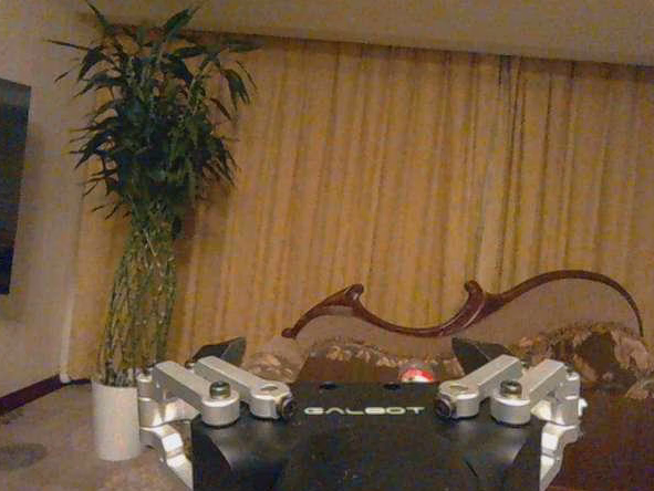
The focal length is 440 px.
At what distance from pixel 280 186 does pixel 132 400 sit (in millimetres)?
1437

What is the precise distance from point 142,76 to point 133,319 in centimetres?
116.8

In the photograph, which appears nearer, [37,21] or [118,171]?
[118,171]

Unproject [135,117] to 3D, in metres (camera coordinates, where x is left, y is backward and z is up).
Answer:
(0.843, -1.903, 0.563)

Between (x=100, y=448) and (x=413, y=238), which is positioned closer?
(x=100, y=448)

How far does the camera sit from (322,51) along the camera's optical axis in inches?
105.21

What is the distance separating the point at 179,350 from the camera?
266.9cm

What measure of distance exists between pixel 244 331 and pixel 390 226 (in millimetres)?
1077

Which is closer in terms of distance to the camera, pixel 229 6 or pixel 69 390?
pixel 229 6

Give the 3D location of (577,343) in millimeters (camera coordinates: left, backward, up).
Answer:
(-1034, -1783, -405)

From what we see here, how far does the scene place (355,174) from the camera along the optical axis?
264.0 cm

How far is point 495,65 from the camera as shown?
8.553 ft

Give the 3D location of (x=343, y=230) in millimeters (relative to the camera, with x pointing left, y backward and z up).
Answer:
(-100, -2644, 91)

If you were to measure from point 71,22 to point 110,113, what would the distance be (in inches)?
21.21

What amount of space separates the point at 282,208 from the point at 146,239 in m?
0.885

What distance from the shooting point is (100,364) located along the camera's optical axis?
1991 mm

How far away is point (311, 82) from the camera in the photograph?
2.669 metres

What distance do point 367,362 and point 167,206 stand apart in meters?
1.167

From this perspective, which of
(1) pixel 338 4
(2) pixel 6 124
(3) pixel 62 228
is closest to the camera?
(2) pixel 6 124

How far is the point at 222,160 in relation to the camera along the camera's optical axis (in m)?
2.243

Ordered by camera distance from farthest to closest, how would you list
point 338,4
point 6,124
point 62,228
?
point 62,228 → point 338,4 → point 6,124

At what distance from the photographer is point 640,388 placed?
1.567m

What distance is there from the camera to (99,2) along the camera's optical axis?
2402 millimetres
